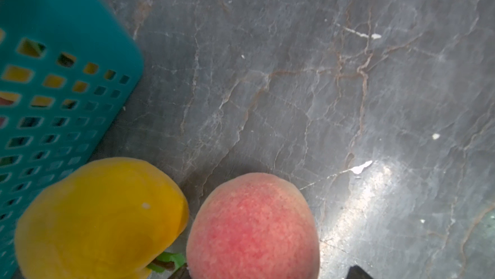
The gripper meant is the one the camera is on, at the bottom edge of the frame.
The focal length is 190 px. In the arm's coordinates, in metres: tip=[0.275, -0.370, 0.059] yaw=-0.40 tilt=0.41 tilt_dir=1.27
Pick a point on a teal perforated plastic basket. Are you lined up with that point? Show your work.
Teal perforated plastic basket: at (72, 59)
Going straight down, the gripper lands at: (268, 274)
Offset right in the image ≈ -0.086 m
Offset up in the image ≈ 0.096 m
Image right, in the arm's axes = (cos(yaw), sin(yaw)) = (cos(-0.40), sin(-0.40)) = (0.921, -0.389)
Image up, in the arm's axes = (-sin(yaw), cos(yaw)) = (0.389, 0.921)
Move = offset right · image right + offset up · image up = -0.086 · (0.921, -0.389) + 0.096 · (0.389, 0.921) = (-0.042, 0.122) m
Goal = tip + move = (0.275, -0.370) + (-0.042, 0.122) = (0.233, -0.248) m
Distance to move = √((-0.042)² + 0.122²) = 0.129 m
Lined up (within 0.02 m)? 0.129 ≥ 0.02, so no
